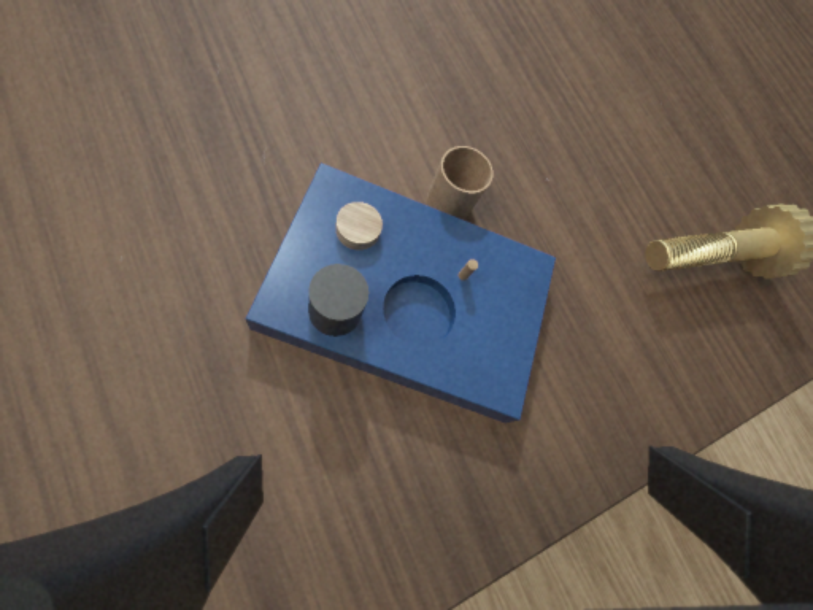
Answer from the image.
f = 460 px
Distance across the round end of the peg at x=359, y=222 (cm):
2.4
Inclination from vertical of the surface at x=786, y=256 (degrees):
1
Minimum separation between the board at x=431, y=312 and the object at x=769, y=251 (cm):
6.5
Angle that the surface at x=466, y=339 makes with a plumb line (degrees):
90
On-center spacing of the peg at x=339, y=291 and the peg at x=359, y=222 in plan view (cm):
4.8
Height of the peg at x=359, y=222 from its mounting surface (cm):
0.9
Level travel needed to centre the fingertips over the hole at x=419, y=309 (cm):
8.1
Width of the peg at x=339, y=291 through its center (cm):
2.7
